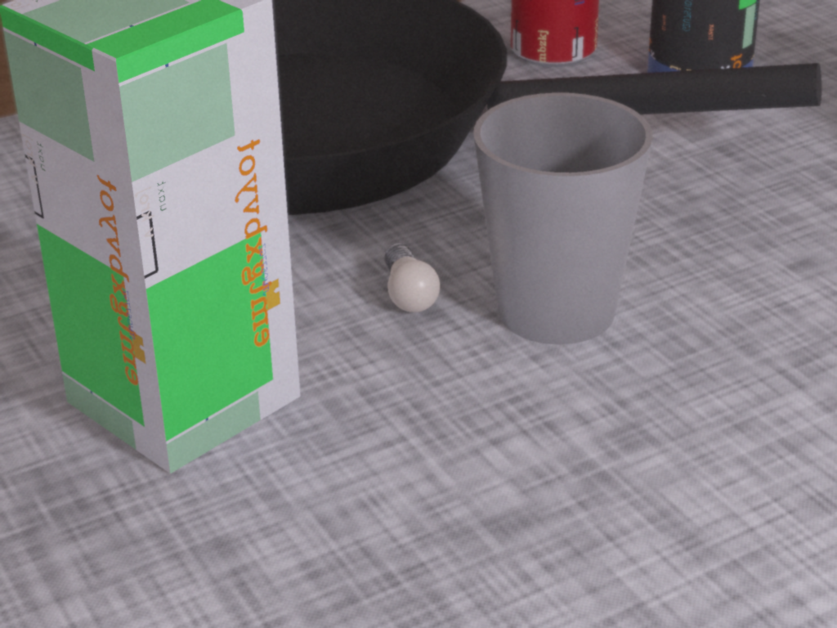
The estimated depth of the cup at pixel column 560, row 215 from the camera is 697 millimeters.
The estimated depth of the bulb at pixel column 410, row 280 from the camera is 754 millimeters.
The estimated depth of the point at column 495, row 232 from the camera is 725 millimeters.
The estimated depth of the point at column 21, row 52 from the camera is 614 millimeters.
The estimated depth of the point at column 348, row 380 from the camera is 725 millimeters.
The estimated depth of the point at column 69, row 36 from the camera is 586 millimeters.
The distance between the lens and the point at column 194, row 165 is 615 millimeters.
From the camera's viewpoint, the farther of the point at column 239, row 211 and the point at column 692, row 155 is the point at column 692, row 155.
